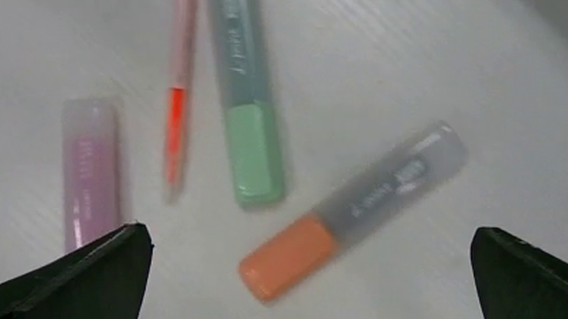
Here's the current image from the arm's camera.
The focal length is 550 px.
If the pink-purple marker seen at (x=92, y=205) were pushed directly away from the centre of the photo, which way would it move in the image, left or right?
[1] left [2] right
[1] left
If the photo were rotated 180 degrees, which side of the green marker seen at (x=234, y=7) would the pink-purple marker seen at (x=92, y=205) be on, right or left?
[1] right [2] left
[1] right
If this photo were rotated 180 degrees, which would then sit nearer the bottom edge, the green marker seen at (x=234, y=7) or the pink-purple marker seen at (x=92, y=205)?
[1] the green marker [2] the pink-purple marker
[1] the green marker
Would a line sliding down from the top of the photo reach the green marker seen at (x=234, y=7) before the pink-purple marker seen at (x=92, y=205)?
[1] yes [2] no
[1] yes
